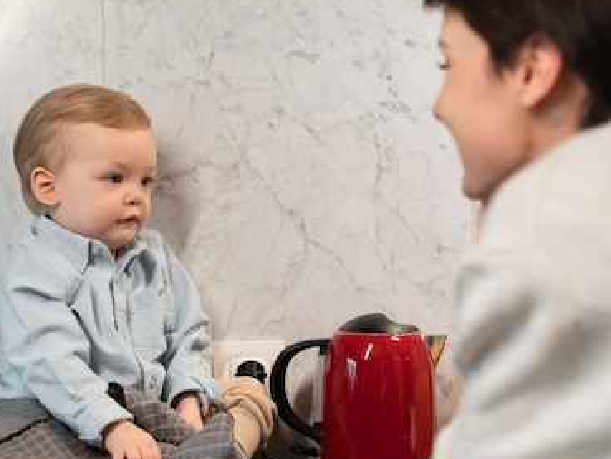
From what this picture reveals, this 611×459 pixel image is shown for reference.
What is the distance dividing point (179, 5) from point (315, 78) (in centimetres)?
23

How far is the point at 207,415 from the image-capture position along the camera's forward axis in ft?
5.22

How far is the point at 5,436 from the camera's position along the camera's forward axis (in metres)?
1.38

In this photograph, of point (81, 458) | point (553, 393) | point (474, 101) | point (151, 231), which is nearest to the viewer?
point (553, 393)

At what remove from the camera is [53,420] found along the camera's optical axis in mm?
1456

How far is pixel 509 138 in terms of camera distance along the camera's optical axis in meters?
0.89

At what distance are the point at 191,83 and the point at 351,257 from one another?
13.7 inches

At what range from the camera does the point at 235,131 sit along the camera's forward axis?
5.66ft

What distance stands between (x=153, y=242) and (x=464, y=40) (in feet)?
2.74

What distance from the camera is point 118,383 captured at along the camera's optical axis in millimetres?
1509

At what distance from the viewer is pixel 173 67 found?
1724mm

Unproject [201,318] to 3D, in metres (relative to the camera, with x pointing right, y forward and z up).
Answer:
(-0.15, 1.65, -0.13)

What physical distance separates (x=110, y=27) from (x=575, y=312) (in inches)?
46.5

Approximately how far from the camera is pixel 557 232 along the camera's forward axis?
684mm

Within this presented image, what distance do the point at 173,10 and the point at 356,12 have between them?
0.88 ft

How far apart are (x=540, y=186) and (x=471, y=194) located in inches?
10.0

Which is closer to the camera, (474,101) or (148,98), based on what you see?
(474,101)

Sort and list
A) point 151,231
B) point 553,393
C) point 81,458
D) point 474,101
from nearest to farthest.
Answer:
point 553,393 → point 474,101 → point 81,458 → point 151,231

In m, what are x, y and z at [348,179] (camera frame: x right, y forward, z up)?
(0.06, 1.73, 0.07)

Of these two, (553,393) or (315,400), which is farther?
(315,400)

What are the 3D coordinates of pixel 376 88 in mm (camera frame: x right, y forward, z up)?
(105, 1724, 207)

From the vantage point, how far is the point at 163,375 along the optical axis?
5.15ft

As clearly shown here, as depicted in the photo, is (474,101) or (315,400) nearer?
(474,101)
